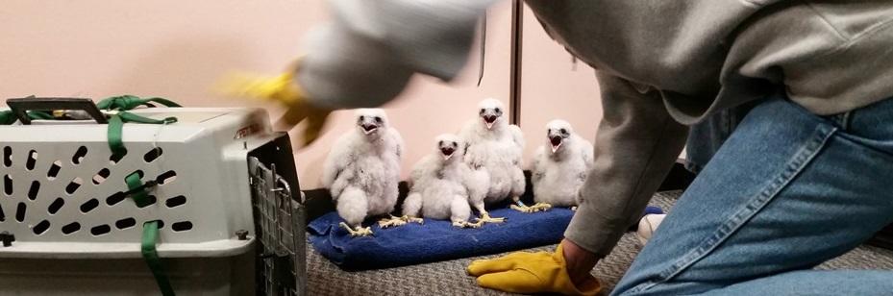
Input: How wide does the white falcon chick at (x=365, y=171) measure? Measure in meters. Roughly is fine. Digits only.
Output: 0.15
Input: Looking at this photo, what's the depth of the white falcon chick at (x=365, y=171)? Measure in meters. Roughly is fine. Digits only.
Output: 1.83
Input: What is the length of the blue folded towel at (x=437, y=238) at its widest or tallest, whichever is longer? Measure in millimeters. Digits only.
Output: 629
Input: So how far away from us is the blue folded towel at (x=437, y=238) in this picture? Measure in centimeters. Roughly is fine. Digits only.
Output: 172
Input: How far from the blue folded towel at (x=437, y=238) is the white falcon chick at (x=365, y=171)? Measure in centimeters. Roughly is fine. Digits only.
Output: 21
